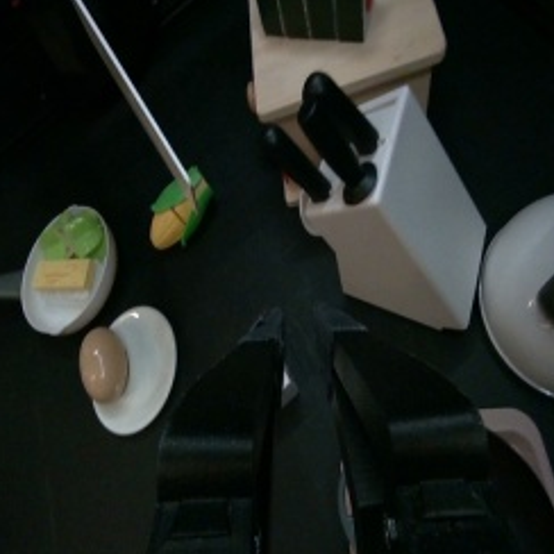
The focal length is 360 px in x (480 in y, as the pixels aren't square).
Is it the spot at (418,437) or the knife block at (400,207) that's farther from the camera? My answer is the knife block at (400,207).
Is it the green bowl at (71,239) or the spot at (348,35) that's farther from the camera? My answer is the green bowl at (71,239).
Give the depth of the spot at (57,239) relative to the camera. I'd say 39.9 cm.
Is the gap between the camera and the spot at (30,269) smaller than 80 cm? yes
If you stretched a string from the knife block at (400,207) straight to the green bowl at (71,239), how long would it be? approx 35.0 cm
